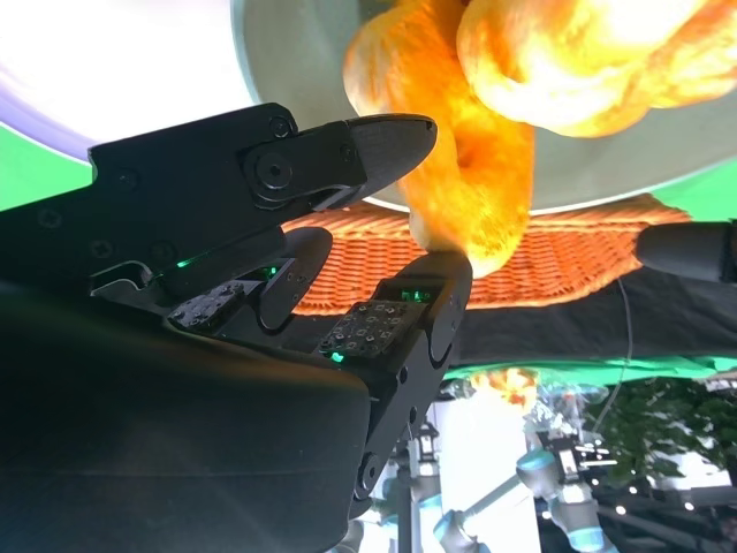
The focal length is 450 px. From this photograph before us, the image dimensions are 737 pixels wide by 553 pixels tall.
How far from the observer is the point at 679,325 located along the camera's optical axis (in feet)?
2.89

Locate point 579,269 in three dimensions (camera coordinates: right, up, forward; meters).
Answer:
(0.184, 0.006, 0.402)

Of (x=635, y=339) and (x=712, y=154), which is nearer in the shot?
(x=712, y=154)

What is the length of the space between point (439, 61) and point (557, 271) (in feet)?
1.05

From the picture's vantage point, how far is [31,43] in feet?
0.69

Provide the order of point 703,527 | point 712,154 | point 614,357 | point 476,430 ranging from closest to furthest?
1. point 712,154
2. point 614,357
3. point 476,430
4. point 703,527

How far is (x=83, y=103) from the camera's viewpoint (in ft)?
0.83

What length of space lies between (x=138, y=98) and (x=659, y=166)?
273 millimetres

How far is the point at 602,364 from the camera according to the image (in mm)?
881

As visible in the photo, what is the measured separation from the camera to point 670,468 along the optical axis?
11.202 ft

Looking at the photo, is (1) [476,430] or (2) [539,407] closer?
(2) [539,407]

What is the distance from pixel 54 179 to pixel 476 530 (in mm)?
1560

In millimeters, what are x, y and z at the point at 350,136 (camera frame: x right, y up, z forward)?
(-5, 28, 90)

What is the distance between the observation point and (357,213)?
0.26 m

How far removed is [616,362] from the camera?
869 mm

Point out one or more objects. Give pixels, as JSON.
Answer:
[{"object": "orange bread", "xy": [472, 173]}]

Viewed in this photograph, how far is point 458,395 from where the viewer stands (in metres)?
1.03

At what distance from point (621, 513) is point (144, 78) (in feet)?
20.35
